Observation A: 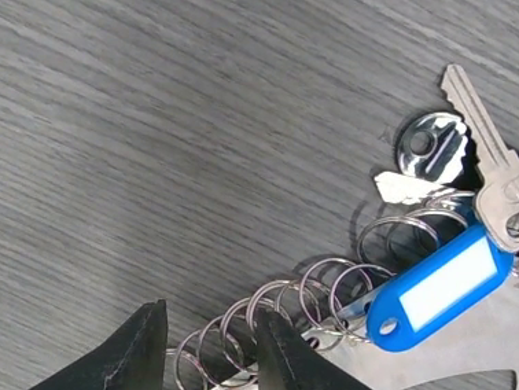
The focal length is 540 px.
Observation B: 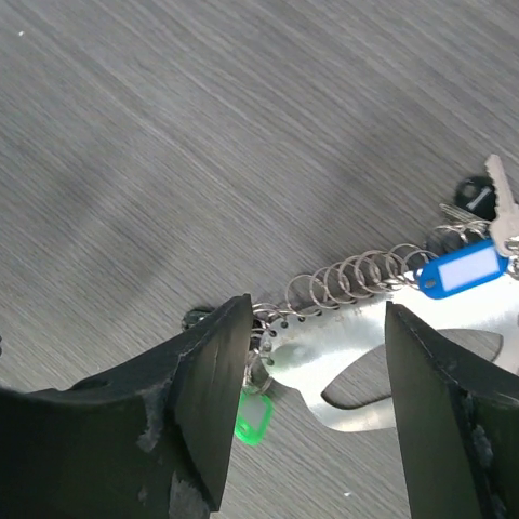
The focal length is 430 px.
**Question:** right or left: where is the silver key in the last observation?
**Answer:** right

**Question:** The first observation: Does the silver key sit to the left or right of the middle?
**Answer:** right

